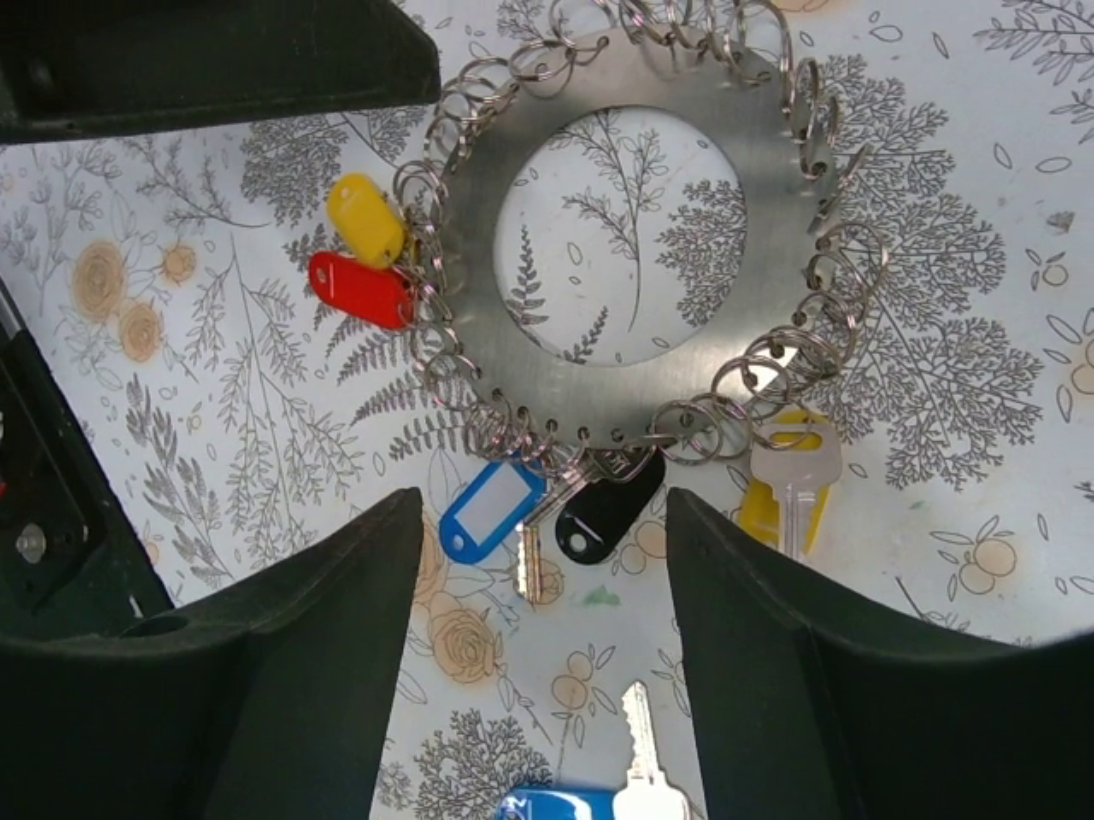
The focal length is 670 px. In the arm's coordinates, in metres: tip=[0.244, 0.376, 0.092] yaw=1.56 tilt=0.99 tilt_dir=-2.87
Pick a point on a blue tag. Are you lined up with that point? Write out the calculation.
Blue tag: pixel (503, 494)
Going straight down, the gripper lands at: (634, 488)
Gap right in the image ≈ -0.047 m
Gap up in the image ≈ -0.004 m
Image right, in the arm's axes = (cos(yaw), sin(yaw)) = (cos(1.56), sin(1.56)) = (0.011, 1.000)
Image up, in the arm's axes = (-sin(yaw), cos(yaw)) = (-1.000, 0.011)
Move = gap right * image right + gap up * image up = -0.047 * (0.011, 1.000) + (-0.004) * (-1.000, 0.011) = (0.003, -0.047) m
Target = tip + move = (0.244, 0.376) + (0.003, -0.047) = (0.247, 0.329) m
Length of the move = sqrt(0.003^2 + (-0.047)^2) = 0.047 m
Lined up (within 0.02 m)? 0.047 >= 0.02, so no
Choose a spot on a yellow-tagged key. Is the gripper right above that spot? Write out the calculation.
Yellow-tagged key: pixel (359, 209)
Going straight down, the gripper lands at: (634, 488)
Gap right in the image ≈ -0.106 m
Gap up in the image ≈ 0.104 m
Image right, in the arm's axes = (cos(yaw), sin(yaw)) = (cos(1.56), sin(1.56)) = (0.011, 1.000)
Image up, in the arm's axes = (-sin(yaw), cos(yaw)) = (-1.000, 0.011)
Move = gap right * image right + gap up * image up = -0.106 * (0.011, 1.000) + 0.104 * (-1.000, 0.011) = (-0.105, -0.105) m
Target = tip + move = (0.244, 0.376) + (-0.105, -0.105) = (0.139, 0.271) m
Length of the move = sqrt((-0.105)^2 + (-0.105)^2) = 0.148 m
Lined up (within 0.02 m)? 0.148 >= 0.02, so no
